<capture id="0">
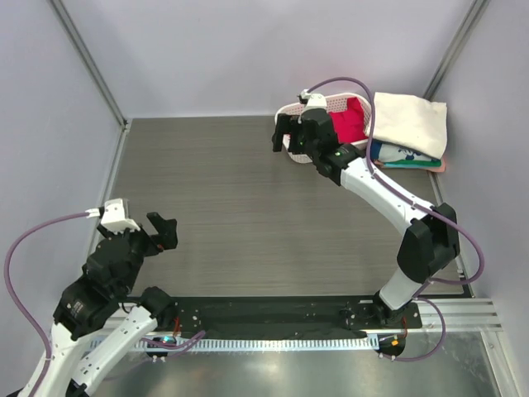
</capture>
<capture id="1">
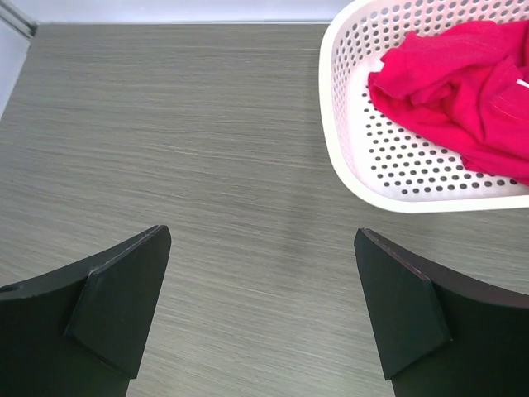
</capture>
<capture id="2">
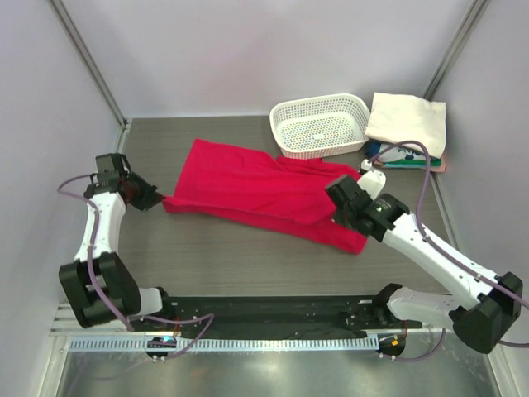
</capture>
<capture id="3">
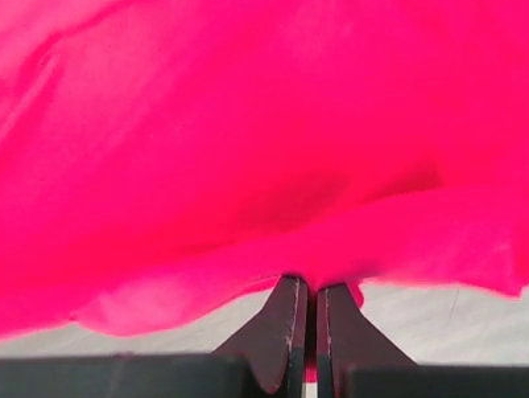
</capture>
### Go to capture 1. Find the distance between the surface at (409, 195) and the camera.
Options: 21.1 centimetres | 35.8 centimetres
35.8 centimetres

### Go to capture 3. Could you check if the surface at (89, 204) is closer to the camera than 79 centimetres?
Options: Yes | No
Yes

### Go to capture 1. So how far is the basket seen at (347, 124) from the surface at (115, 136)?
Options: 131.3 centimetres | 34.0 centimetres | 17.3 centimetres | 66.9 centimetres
34.0 centimetres

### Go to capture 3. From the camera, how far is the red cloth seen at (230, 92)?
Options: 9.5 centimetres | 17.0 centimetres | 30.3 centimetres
30.3 centimetres

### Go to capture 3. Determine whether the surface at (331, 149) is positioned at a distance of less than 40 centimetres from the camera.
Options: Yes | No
Yes

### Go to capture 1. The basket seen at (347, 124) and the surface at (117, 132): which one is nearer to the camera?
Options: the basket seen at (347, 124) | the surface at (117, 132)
the basket seen at (347, 124)

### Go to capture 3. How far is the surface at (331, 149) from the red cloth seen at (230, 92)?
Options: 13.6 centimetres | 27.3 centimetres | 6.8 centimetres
6.8 centimetres

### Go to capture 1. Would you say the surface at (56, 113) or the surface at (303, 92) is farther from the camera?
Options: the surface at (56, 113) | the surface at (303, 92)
the surface at (56, 113)

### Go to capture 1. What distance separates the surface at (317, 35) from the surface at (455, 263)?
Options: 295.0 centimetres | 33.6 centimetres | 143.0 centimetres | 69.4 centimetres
33.6 centimetres

